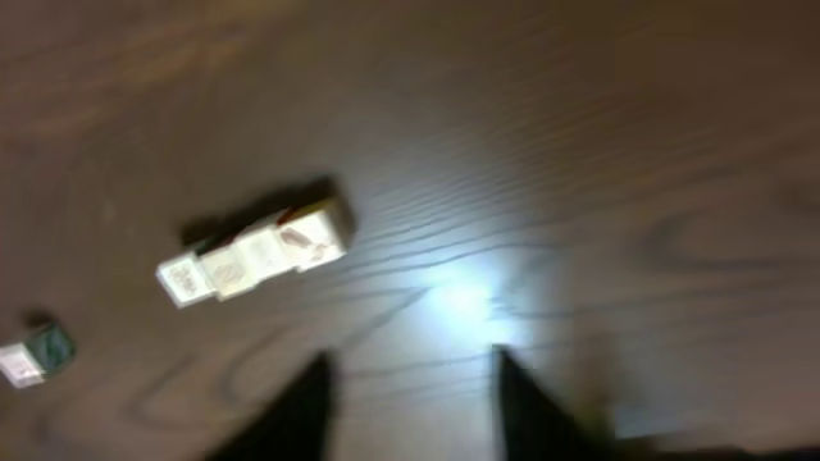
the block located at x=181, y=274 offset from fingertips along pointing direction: 151 mm
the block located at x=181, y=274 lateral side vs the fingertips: left
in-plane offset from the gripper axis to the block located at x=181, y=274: left by 142 mm and down by 63 mm
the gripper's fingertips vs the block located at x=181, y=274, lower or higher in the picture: lower
